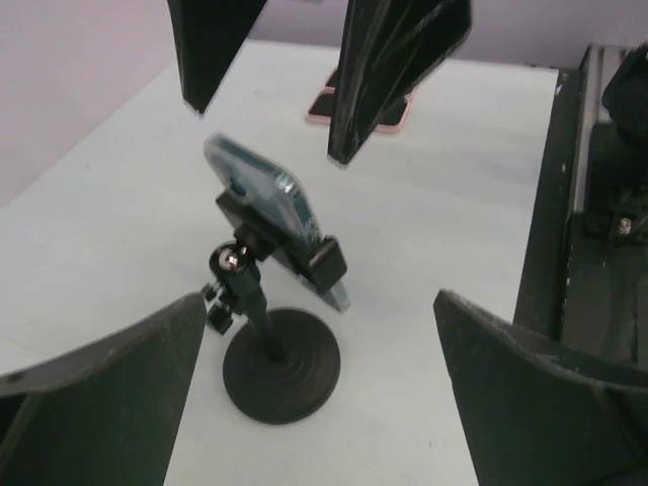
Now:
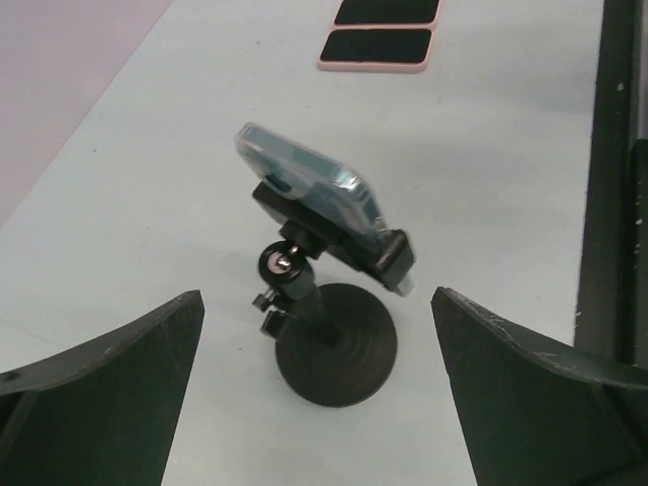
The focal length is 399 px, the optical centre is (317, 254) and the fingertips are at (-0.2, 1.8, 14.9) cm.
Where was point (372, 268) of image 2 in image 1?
[306, 269]
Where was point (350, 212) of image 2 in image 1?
[287, 211]
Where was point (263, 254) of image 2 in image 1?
[216, 251]
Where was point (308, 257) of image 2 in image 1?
[256, 259]
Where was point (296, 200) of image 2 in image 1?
[249, 205]
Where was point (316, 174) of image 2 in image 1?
[262, 174]
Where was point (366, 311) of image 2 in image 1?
[312, 333]
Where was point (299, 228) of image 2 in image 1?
[250, 230]
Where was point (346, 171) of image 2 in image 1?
[286, 175]
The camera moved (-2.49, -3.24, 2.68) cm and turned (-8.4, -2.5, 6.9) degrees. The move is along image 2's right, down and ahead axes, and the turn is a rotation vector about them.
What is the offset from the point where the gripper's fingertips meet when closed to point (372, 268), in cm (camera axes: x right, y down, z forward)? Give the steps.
Same point in image 1: (306, 269)
Lens distortion: small
With the camera's turn undone = (306, 269) rotated by (8.4, 2.5, -6.9) degrees = (322, 211)
Disparity in y = 211 - 268 = -57 px
Pixels from centre = 211 - 254 = -43 px
Depth = (focal length * move down - pixels from centre * move ahead) / disparity = (399 * (-3.24) - (-43) * 2.68) / (-57) = (-1292.76 - (-115.24)) / (-57) = -1177.52 / (-57) = 20.7 cm
Right of the camera = (x - centre x) * depth / focal length = (372 - 317) * 20.7 / 399 = 2.9 cm
Down from the camera = (y - centre y) * depth / focal length = (268 - 254) * 20.7 / 399 = 0.7 cm
Offset = (right, down, depth) - fingertips = (2.9, 0.7, 20.7) - (-0.2, 1.8, 14.9) = (3.1, -1.1, 5.8) cm
Is that point where the fingertips would close? no
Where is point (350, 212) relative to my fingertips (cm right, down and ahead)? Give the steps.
Same point in image 1: (287, 211)
Lens distortion: small
With the camera's turn undone = (287, 211) rotated by (8.4, 2.5, -6.9) degrees = (295, 154)
Disparity in y = 154 - 212 = -58 px
Pixels from centre = 154 - 254 = -100 px
Depth = (focal length * move down - pixels from centre * move ahead) / disparity = (399 * (-3.24) - (-100) * 2.68) / (-58) = (-1292.76 - (-268)) / (-58) = -1024.76 / (-58) = 17.7 cm
Right of the camera = (x - centre x) * depth / focal length = (350 - 317) * 17.7 / 399 = 1.5 cm
Down from the camera = (y - centre y) * depth / focal length = (212 - 254) * 17.7 / 399 = -1.9 cm
Offset = (right, down, depth) - fingertips = (1.5, -1.9, 17.7) - (-0.2, 1.8, 14.9) = (1.7, -3.7, 2.8) cm
Is that point where the fingertips would close? no
